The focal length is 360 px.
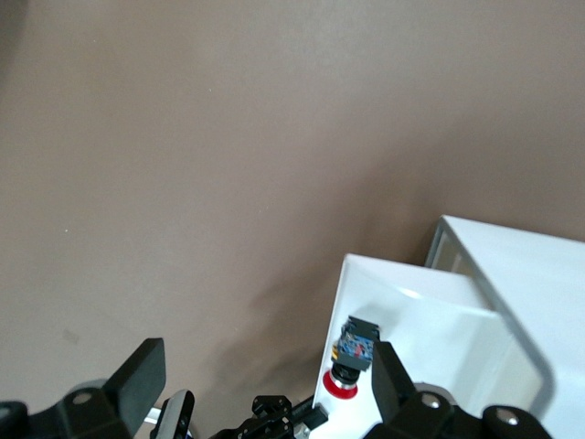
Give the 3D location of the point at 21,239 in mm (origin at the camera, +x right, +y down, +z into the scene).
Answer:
(-441, 29, 565)

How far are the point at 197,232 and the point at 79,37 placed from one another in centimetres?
28.9

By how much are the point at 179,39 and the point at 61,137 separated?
22.3cm

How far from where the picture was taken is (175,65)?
433 mm

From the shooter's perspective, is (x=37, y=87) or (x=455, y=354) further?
(x=37, y=87)

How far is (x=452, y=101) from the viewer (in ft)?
1.329

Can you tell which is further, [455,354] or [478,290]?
[455,354]

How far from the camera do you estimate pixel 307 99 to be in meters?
0.426

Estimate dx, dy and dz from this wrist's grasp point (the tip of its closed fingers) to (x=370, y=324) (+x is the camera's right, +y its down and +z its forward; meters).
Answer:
(0.084, 0.040, 0.177)

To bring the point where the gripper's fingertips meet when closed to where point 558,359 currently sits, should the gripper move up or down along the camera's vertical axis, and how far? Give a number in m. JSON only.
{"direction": "down", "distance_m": 0.021}

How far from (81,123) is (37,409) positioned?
24.39 inches

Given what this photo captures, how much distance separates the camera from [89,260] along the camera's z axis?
1.842 feet

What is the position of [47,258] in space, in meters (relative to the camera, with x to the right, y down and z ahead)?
(-0.404, 0.061, 0.572)

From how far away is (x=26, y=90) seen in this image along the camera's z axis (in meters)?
0.471

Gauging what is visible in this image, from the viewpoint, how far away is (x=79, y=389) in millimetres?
109

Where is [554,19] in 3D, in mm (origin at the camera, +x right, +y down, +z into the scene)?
(268, -208, 363)

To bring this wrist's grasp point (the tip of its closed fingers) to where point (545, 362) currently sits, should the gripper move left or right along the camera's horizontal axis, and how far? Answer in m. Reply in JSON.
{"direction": "right", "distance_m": 0.158}

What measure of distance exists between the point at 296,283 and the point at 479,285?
0.269 m

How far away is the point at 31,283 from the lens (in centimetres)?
59.7

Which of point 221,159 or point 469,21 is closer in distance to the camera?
point 469,21

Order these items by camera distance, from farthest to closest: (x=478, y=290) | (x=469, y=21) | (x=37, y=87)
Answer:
(x=37, y=87), (x=469, y=21), (x=478, y=290)

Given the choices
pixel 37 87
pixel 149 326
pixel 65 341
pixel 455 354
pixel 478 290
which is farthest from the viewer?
pixel 65 341

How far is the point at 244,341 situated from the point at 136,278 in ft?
0.658

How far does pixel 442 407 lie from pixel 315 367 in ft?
1.676

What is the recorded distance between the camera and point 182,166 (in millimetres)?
481

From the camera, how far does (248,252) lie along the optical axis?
51.5cm

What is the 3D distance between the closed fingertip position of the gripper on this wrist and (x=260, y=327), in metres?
0.416
